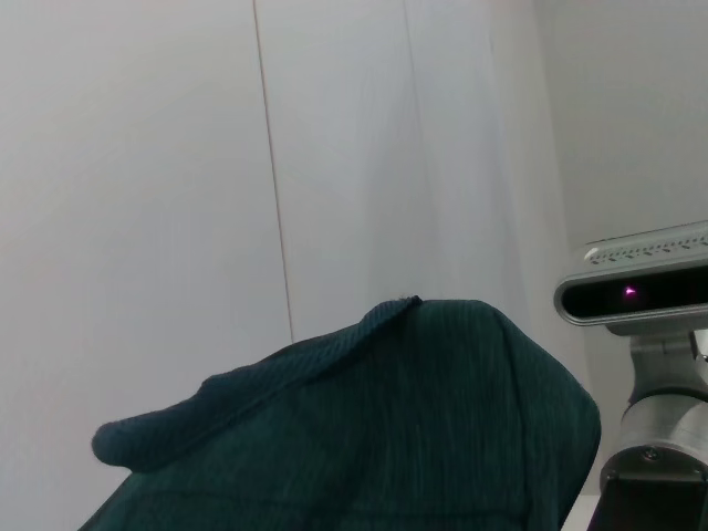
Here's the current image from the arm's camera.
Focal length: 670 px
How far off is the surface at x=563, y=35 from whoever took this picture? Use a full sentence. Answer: From where the picture was taken, the surface at x=563, y=35 is about 1555 millimetres away.
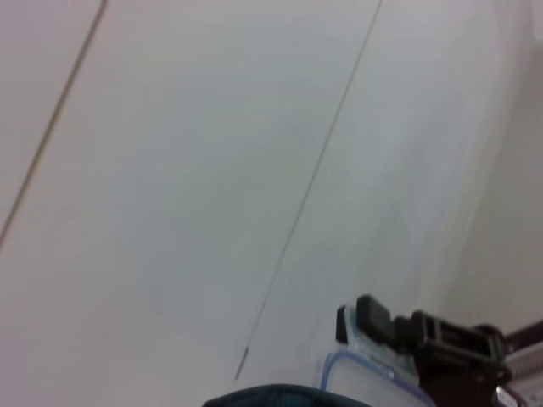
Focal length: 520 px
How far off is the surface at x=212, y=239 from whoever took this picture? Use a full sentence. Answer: From where the picture was taken, the surface at x=212, y=239 is about 521 millimetres away.
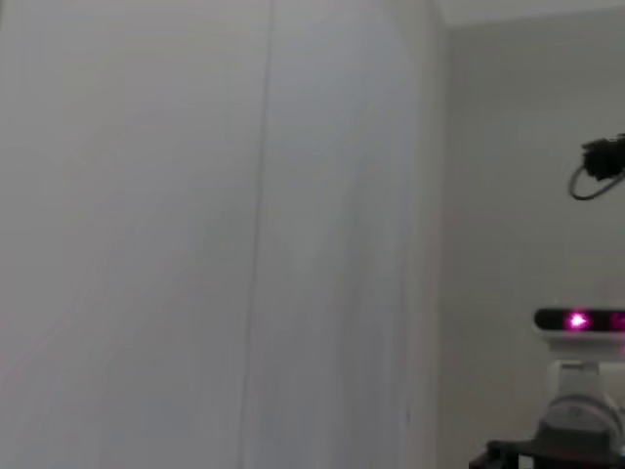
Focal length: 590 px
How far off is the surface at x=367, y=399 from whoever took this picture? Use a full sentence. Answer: From where the picture was taken, the surface at x=367, y=399 is about 1102 millimetres away.
